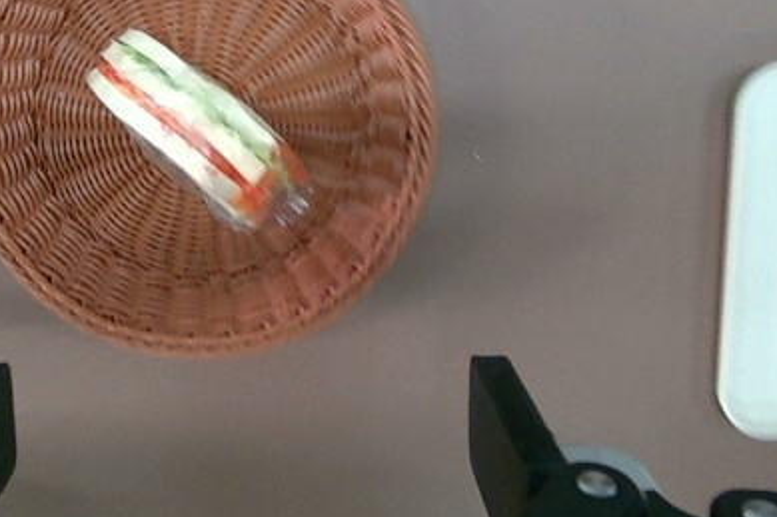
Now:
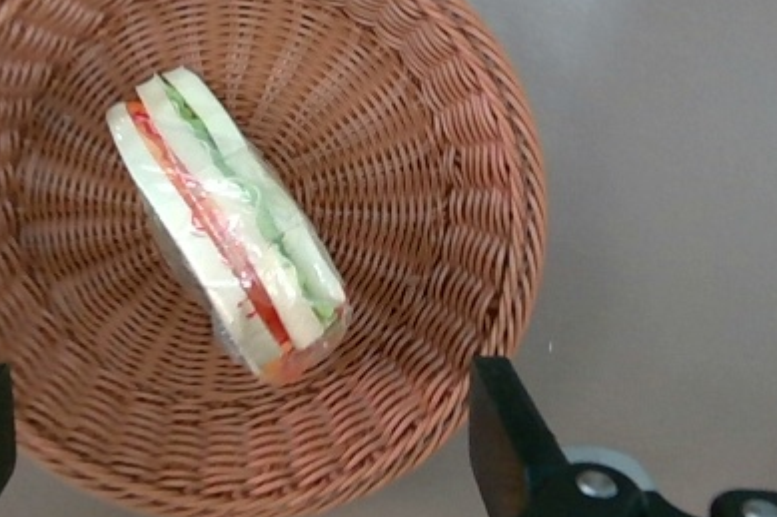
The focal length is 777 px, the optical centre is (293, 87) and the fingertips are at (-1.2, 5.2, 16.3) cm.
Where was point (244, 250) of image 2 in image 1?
[201, 133]
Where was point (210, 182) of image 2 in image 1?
[168, 98]
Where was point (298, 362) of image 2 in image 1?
[261, 196]
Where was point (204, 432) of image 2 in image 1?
[234, 294]
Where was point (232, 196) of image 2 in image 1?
[185, 102]
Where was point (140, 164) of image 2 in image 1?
[118, 104]
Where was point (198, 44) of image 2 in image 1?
[138, 10]
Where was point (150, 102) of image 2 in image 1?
[114, 60]
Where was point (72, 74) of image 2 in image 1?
[55, 61]
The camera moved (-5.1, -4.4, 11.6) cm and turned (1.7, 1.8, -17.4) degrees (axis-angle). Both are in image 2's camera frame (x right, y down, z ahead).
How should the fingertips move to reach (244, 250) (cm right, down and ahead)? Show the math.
Same point in image 1: (201, 133)
Lens distortion: small
Corrected for the turn = (201, 133) rotated by (-1.7, -1.8, 17.4) degrees = (163, 123)
Shift in y = 123 - 250 = -127 px
Pixels from centre = 123 - 87 = 36 px
Depth = (focal length · move down - pixels from centre · move ahead) / shift = (777 · (-4.4) - 36 · 11.6) / (-127) = (-3418.8 - 417.6) / (-127) = -3836.4 / (-127) = 30.2 cm
Right of the camera = (x - centre x) · depth / focal length = (244 - 293) · 30.2 / 777 = -1.9 cm
Down from the camera = (y - centre y) · depth / focal length = (250 - 87) · 30.2 / 777 = 6.3 cm
From the fingertips = (right, down, depth) - fingertips = (-1.9, 6.3, 30.2) - (-1.2, 5.2, 16.3) = (-0.7, 1.1, 13.9) cm
Between the fingers? no
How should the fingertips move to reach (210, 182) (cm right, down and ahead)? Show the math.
Same point in image 1: (168, 98)
Lens distortion: small
Corrected for the turn = (168, 98) rotated by (-1.7, -1.8, 17.4) degrees = (142, 79)
Shift in y = 79 - 182 = -103 px
Pixels from centre = 79 - 87 = -8 px
Depth = (focal length · move down - pixels from centre · move ahead) / shift = (777 · (-4.4) - (-8) · 11.6) / (-103) = (-3418.8 - (-92.8)) / (-103) = -3326 / (-103) = 32.3 cm
Right of the camera = (x - centre x) · depth / focal length = (210 - 293) · 32.3 / 777 = -3.5 cm
Down from the camera = (y - centre y) · depth / focal length = (182 - 87) · 32.3 / 777 = 3.9 cm
From the fingertips = (right, down, depth) - fingertips = (-3.5, 3.9, 32.3) - (-1.2, 5.2, 16.3) = (-2.3, -1.3, 16.0) cm
Between the fingers? no
